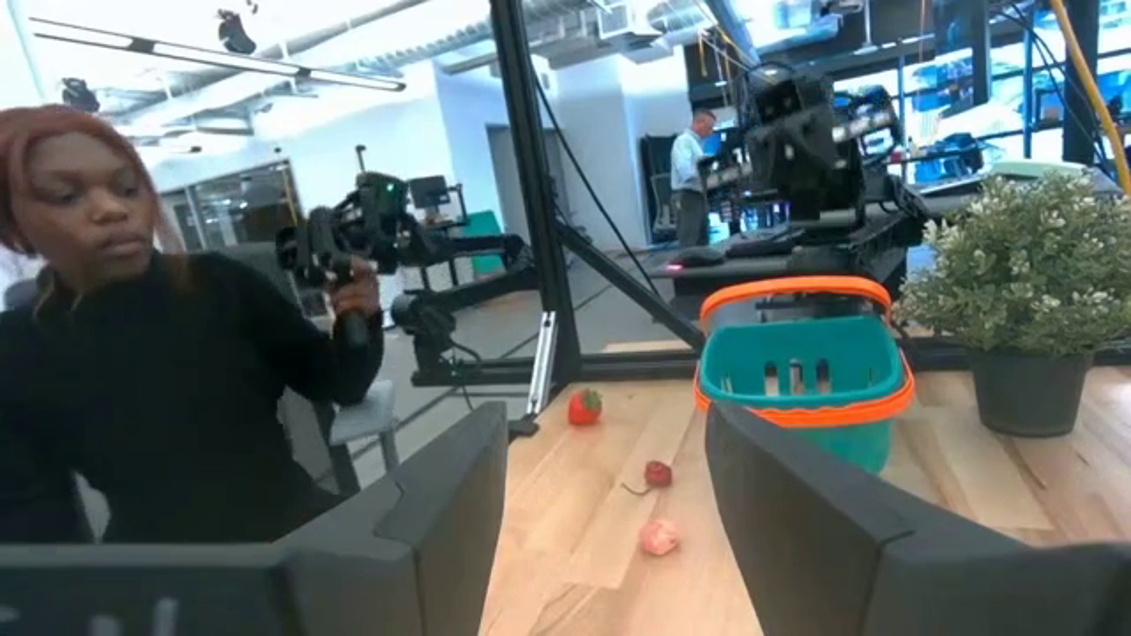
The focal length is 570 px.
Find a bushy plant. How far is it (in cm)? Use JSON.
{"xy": [1022, 290], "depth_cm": 42.2}
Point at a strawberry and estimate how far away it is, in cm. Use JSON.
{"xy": [587, 398], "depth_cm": 71.4}
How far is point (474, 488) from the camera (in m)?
0.077
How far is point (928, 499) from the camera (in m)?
0.436
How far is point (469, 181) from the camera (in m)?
4.826
